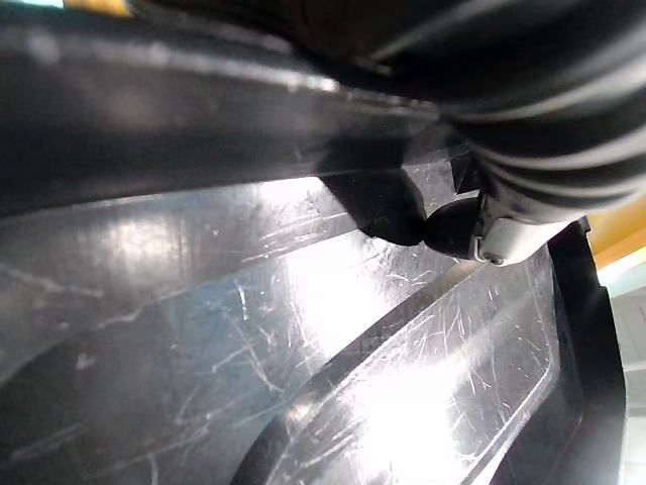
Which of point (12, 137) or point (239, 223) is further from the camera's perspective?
point (239, 223)

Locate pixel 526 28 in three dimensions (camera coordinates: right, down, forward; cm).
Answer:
(2.4, -2.8, 3.8)

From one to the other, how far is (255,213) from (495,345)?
10.8cm

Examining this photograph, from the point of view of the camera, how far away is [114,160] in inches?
2.01

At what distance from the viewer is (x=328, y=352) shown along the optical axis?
83 mm

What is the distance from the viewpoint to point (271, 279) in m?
0.077

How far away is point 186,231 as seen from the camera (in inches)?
2.64

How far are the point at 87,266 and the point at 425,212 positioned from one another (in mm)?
94

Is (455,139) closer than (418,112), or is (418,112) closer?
(418,112)

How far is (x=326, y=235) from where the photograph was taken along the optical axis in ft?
0.278

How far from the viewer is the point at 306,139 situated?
0.216ft

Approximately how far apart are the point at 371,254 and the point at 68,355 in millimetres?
71

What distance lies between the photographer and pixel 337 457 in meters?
0.082

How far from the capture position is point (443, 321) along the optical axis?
0.350ft

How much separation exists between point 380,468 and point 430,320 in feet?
0.151

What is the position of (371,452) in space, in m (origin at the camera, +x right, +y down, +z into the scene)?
(0.011, 0.057, 0.088)

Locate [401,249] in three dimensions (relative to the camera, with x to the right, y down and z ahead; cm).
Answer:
(2.2, -0.1, 9.8)

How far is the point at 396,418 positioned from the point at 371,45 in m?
0.094

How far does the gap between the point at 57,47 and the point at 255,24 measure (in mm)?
26

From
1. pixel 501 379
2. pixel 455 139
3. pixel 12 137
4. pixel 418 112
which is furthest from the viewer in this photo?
pixel 501 379

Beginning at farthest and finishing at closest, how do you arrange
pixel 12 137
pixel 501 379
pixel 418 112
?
pixel 501 379 > pixel 418 112 > pixel 12 137

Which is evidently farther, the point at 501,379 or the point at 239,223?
the point at 501,379

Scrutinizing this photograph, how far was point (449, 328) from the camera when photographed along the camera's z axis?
108mm
